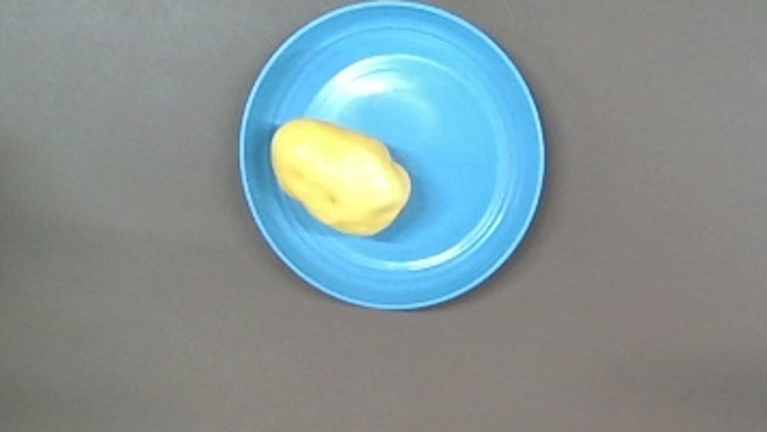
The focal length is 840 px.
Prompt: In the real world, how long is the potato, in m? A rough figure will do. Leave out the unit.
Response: 0.09

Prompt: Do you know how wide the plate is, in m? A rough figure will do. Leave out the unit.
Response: 0.20

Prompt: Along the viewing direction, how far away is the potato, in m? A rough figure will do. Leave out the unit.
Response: 0.51

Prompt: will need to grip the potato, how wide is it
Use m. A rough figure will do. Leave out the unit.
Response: 0.06

